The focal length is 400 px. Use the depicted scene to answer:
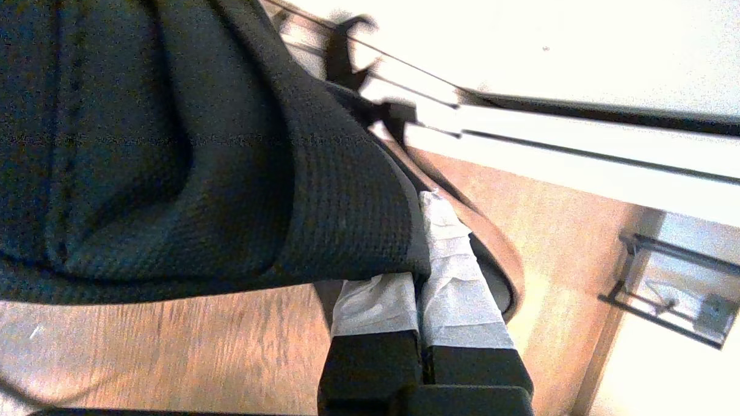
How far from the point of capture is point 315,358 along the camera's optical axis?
2.196ft

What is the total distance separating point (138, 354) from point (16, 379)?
10.9 cm

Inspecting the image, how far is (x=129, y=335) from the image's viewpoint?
45.3cm

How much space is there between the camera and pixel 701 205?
40.9cm

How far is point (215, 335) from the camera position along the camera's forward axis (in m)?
0.530

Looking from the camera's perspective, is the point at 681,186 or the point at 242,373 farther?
the point at 242,373

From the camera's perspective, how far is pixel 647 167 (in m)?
0.435

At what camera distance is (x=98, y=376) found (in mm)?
441

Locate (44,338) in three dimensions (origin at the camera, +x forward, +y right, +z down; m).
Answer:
(0.397, -0.332, 0.134)

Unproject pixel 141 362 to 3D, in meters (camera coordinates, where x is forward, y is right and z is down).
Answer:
(0.470, -0.275, 0.186)

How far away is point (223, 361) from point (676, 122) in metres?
0.632

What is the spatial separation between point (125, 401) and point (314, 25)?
492 mm

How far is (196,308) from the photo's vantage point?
19.83 inches

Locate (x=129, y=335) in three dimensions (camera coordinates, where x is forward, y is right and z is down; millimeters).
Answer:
(453, -279, 148)

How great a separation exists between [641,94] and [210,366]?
635 millimetres

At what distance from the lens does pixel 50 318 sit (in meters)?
0.397

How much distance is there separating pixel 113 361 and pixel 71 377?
4.0 cm

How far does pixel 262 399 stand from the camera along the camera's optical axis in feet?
2.002

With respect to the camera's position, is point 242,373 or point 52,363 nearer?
point 52,363
